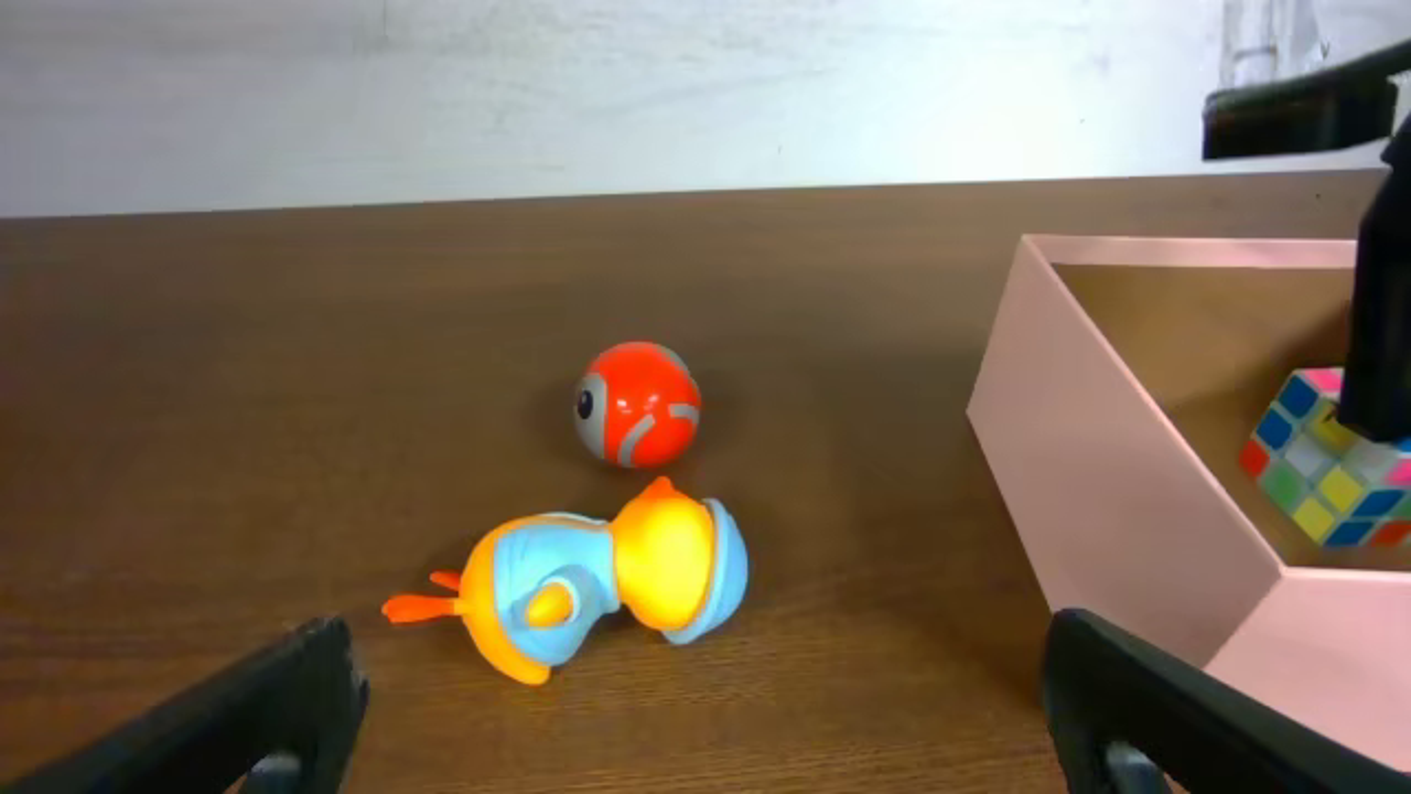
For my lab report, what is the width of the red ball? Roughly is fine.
2 inches
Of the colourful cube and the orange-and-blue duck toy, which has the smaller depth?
the orange-and-blue duck toy
